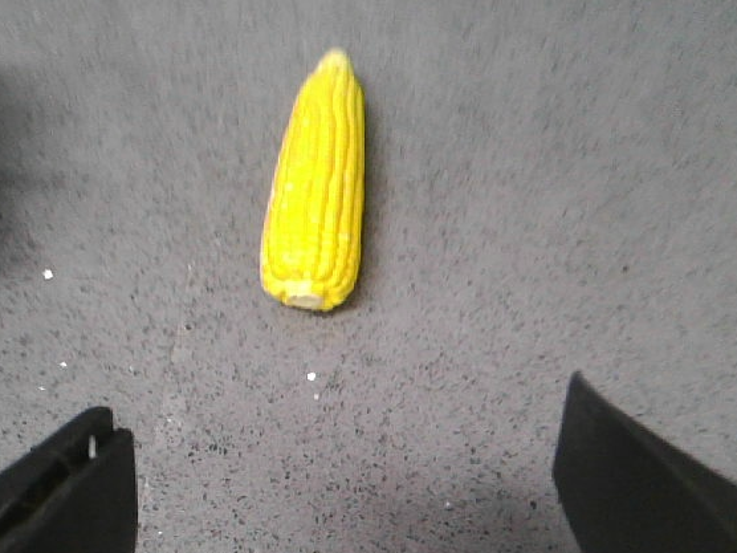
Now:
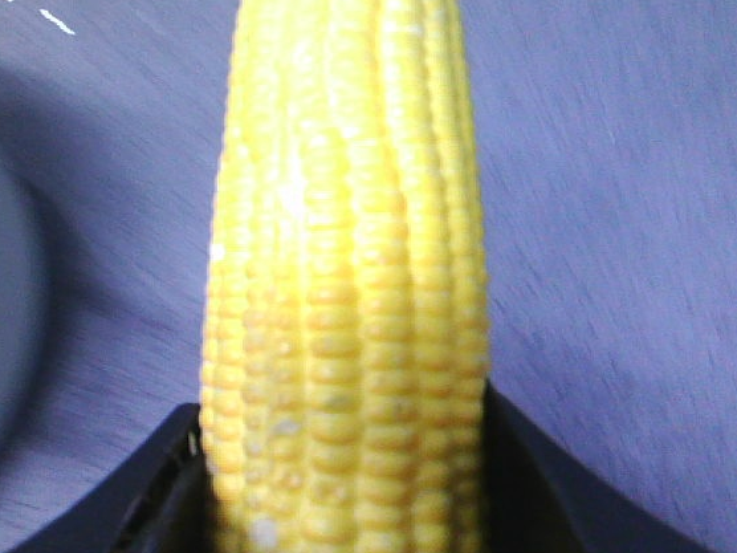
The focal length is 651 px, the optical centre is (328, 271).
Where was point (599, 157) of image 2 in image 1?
[368, 28]
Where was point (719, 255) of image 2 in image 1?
[457, 69]
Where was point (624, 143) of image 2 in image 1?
[384, 17]
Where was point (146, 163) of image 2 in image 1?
[34, 87]
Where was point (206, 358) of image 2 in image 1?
moved
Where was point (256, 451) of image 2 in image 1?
moved
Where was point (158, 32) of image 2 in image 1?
[32, 6]
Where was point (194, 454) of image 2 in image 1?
on the gripper
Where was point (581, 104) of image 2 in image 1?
[350, 0]
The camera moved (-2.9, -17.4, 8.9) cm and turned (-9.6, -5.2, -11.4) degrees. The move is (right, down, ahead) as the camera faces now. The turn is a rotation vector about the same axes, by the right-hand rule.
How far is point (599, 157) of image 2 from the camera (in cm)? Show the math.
Match in image 1: (368, 28)
Lens distortion: small
Corrected for the turn = (368, 28) rotated by (9.6, 5.2, 11.4) degrees = (497, -89)
Shift in y = -89 - 157 = -246 px
Pixels from centre = -89 - 271 = -360 px
Depth = (focal length · move down - pixels from centre · move ahead) / shift = (651 · (-17.4) - (-360) · 8.9) / (-246) = (-11327.4 - (-3204)) / (-246) = -8123.4 / (-246) = 33.0 cm
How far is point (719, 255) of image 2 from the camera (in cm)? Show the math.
Match in image 1: (457, 69)
Lens distortion: small
Corrected for the turn = (457, 69) rotated by (9.6, 5.2, 11.4) degrees = (583, -25)
Shift in y = -25 - 255 = -280 px
Pixels from centre = -25 - 271 = -296 px
Depth = (focal length · move down - pixels from centre · move ahead) / shift = (651 · (-17.4) - (-296) · 8.9) / (-280) = (-11327.4 - (-2634.4)) / (-280) = -8693 / (-280) = 31.0 cm
